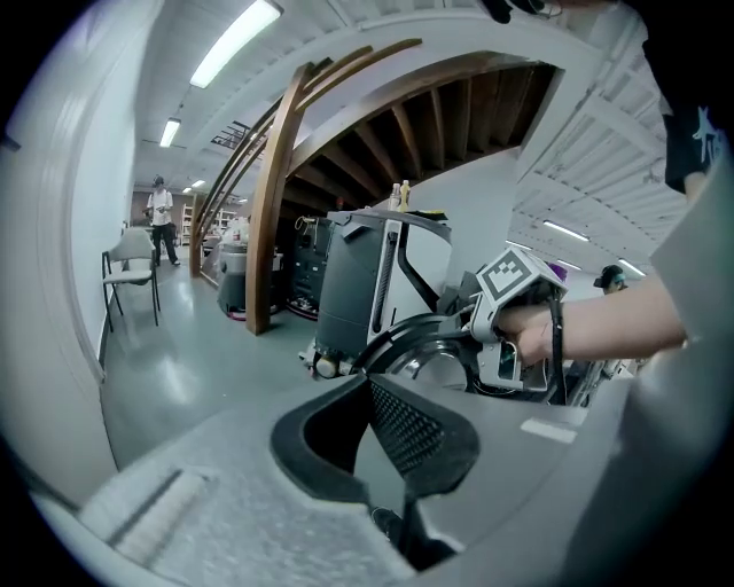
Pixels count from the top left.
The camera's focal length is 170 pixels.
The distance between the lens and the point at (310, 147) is 0.977 m.
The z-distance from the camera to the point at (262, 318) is 1.303 m.
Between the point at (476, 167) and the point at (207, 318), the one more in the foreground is the point at (207, 318).
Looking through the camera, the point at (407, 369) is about 0.525 m away.
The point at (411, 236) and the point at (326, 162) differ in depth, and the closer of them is the point at (411, 236).
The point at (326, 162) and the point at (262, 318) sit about 1.367 m from each other.
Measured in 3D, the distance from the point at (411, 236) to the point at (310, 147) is 0.984 m.
